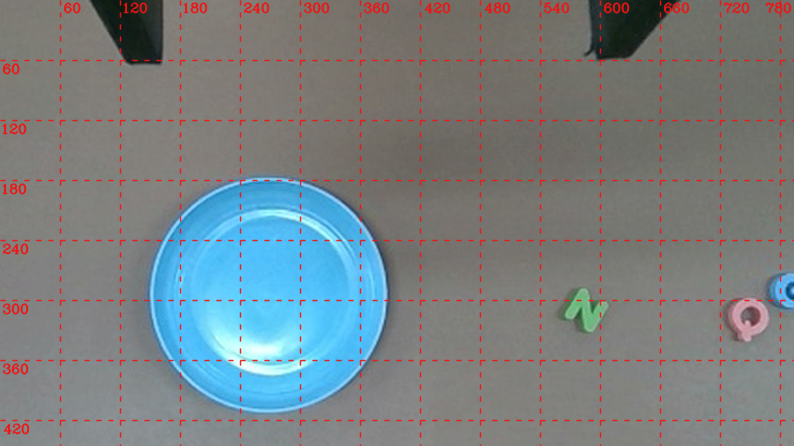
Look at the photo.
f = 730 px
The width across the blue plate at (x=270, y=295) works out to 19.9 centimeters.
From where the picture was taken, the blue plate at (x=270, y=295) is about 62.7 centimeters away.
